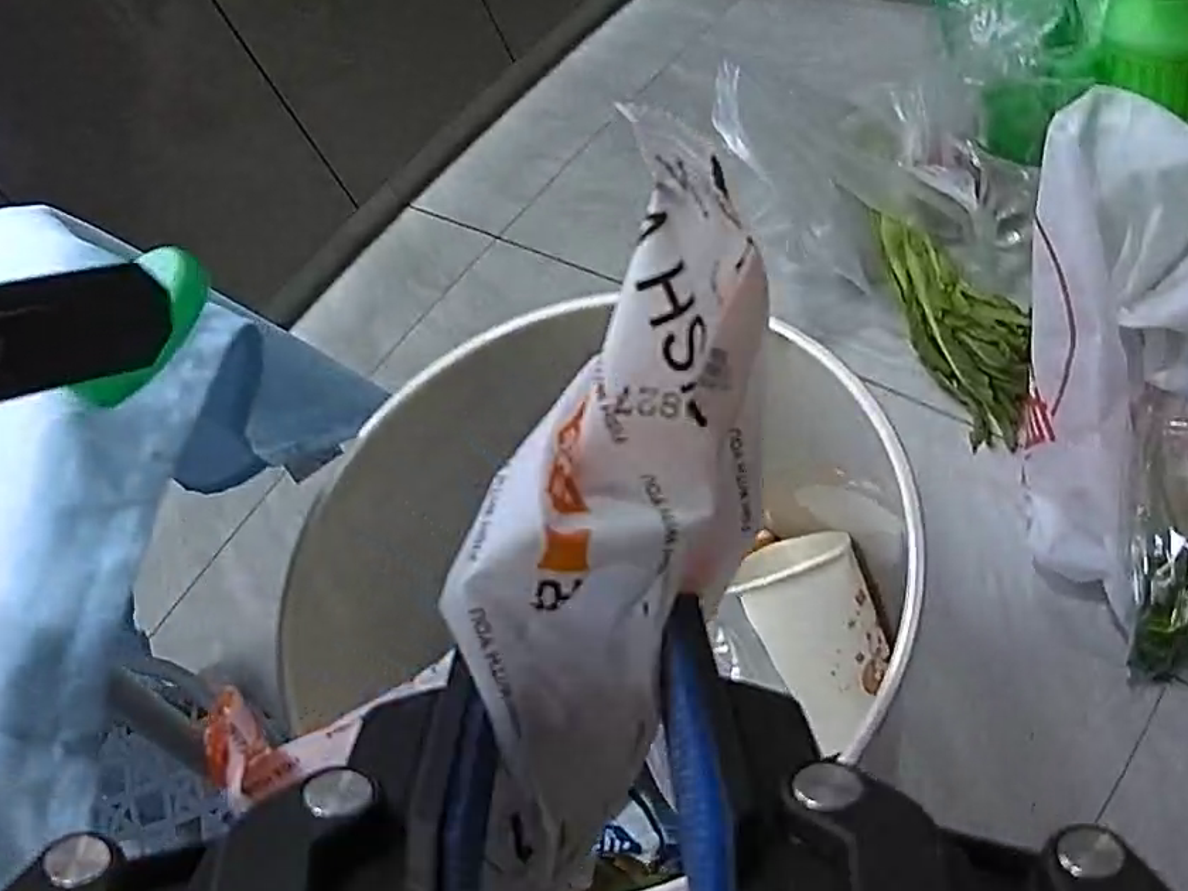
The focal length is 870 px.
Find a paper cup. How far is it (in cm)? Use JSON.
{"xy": [818, 620], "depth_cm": 30.8}
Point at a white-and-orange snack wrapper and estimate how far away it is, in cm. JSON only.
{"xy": [627, 485], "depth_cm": 10.8}
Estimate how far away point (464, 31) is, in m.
1.17
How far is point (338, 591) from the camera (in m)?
0.28
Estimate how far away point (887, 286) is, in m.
0.83
